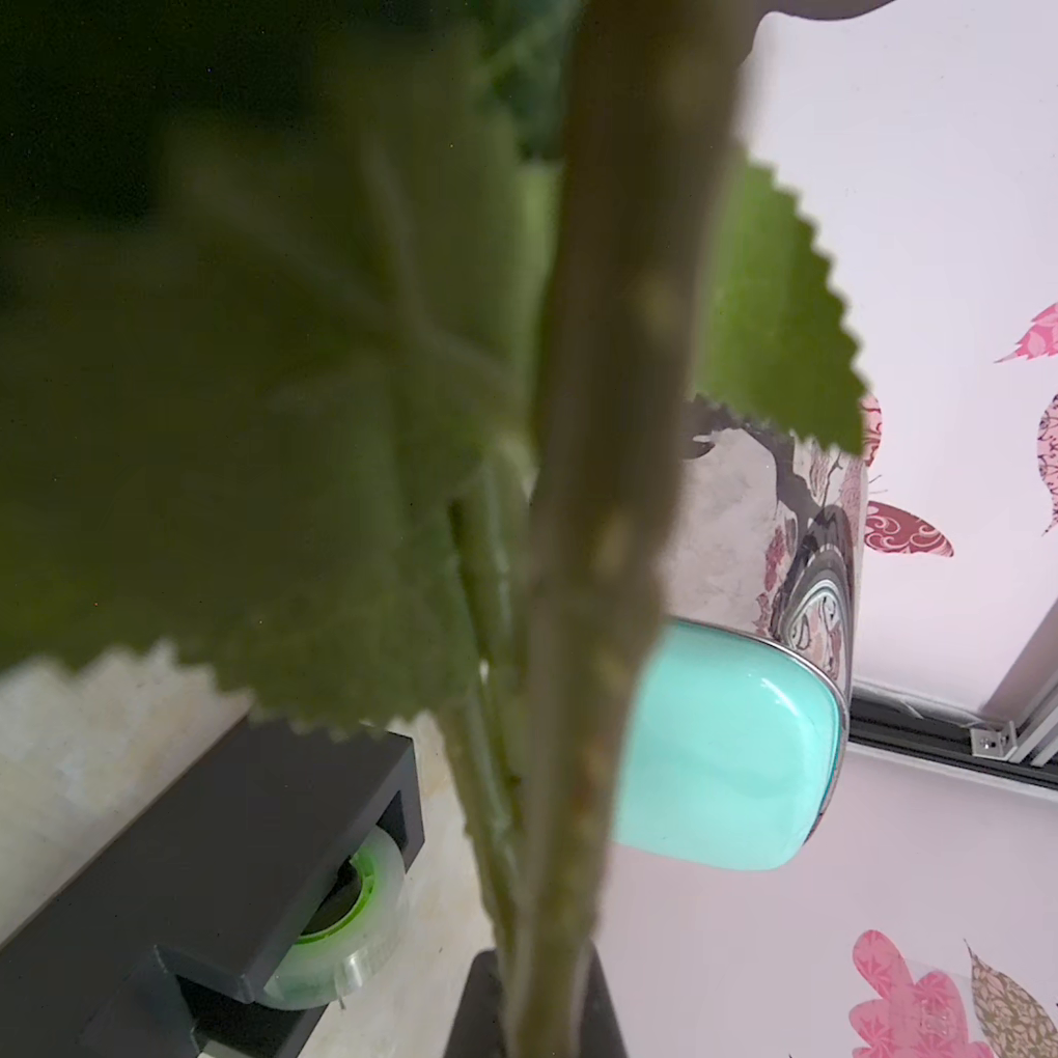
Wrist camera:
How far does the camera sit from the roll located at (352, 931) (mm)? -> approximately 180mm
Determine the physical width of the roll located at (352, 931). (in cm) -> approximately 2.2cm
